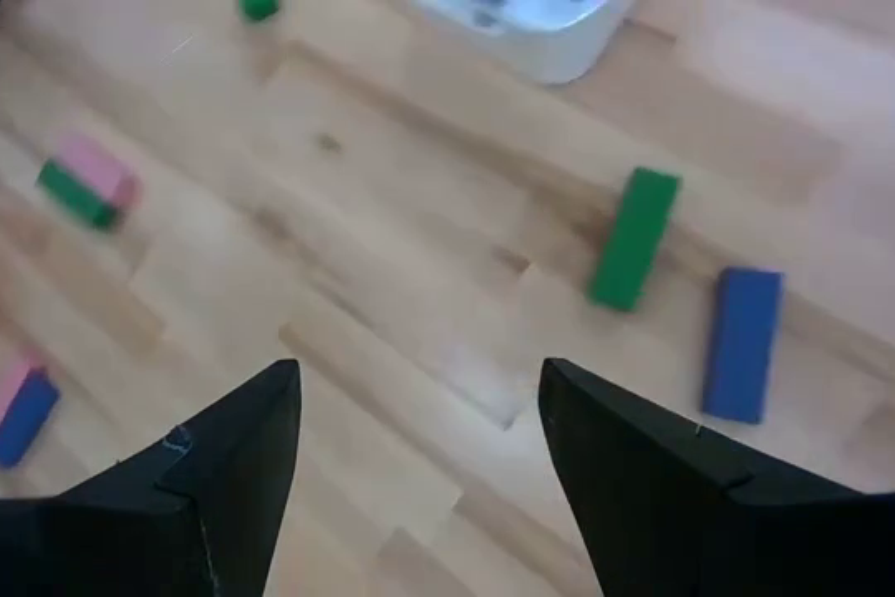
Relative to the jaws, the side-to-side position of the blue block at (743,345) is 16.5 cm right.
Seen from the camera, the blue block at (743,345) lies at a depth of 25.9 cm.
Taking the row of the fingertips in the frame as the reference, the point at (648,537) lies below it.
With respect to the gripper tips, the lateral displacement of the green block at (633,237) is 12.0 cm right.
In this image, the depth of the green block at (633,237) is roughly 27.9 cm.
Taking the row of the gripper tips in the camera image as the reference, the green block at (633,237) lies above it.
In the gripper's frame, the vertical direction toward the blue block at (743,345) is down.
